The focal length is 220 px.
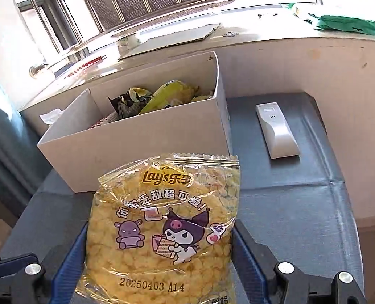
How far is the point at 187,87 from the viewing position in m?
0.395

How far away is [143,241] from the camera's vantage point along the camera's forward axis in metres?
0.097

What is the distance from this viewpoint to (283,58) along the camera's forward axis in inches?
15.67

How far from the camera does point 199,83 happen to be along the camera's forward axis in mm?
424

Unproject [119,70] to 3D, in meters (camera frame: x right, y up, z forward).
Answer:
(-0.160, 0.201, 0.500)

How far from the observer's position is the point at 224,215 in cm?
11.0

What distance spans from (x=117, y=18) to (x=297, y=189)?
3.080 feet

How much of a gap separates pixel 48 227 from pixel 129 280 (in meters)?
0.327

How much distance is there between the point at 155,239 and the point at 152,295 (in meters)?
0.027

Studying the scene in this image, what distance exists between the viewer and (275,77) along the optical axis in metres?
0.430

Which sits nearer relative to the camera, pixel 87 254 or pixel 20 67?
pixel 87 254

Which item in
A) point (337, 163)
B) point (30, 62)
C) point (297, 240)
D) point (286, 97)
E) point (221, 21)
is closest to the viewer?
point (297, 240)

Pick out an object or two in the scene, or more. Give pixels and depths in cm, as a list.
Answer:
- white box [133, 147]: 28.7 cm

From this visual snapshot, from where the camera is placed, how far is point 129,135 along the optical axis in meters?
0.274

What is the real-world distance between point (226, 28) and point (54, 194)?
0.603m

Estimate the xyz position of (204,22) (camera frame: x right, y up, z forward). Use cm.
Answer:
(7.6, 47.0, 71.3)

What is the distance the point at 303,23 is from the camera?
1.496 ft

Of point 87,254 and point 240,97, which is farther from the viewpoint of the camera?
point 240,97
